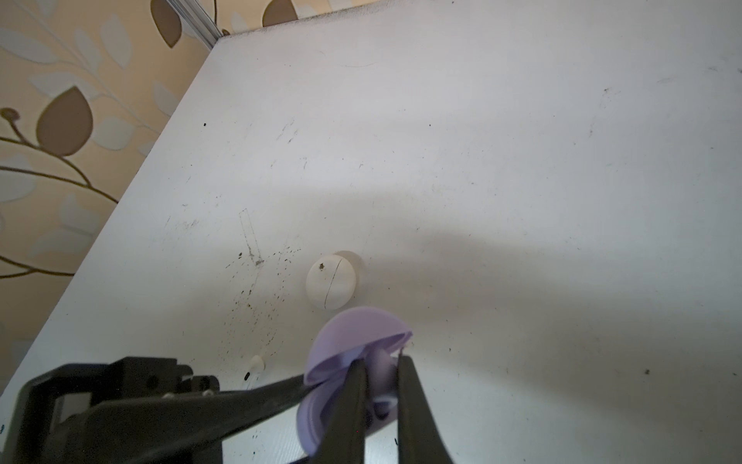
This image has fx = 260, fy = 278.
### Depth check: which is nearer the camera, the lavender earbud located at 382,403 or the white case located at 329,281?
The lavender earbud.

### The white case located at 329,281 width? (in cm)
Just about 5.0 centimeters.

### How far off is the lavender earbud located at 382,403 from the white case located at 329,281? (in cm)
Around 15.3 centimeters.

